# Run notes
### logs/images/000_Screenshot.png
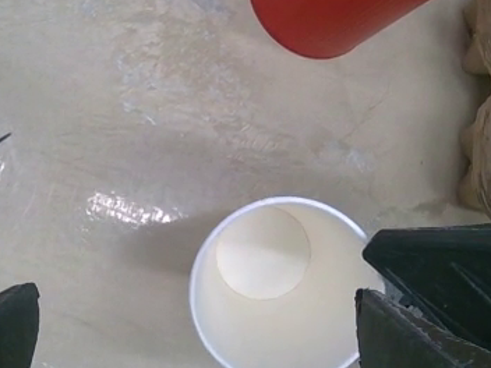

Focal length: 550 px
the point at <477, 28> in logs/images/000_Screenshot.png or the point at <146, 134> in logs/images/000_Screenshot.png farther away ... point at <477, 28> in logs/images/000_Screenshot.png
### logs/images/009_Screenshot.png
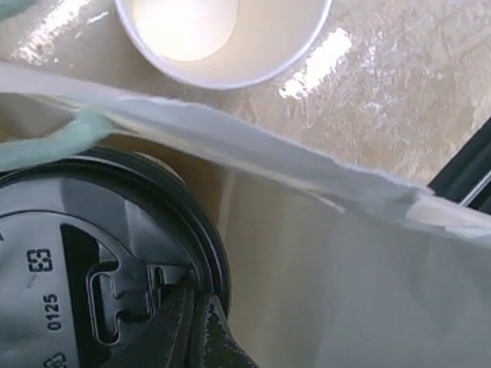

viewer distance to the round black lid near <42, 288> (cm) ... 13.9
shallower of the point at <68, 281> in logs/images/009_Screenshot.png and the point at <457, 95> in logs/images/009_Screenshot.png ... point at <68, 281> in logs/images/009_Screenshot.png
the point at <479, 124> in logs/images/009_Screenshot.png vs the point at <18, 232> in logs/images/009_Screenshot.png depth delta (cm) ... 24.6
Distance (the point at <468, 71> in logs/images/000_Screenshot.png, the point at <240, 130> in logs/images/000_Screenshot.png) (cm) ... 21.1
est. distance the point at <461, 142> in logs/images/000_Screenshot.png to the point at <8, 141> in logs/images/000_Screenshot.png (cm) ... 34.3
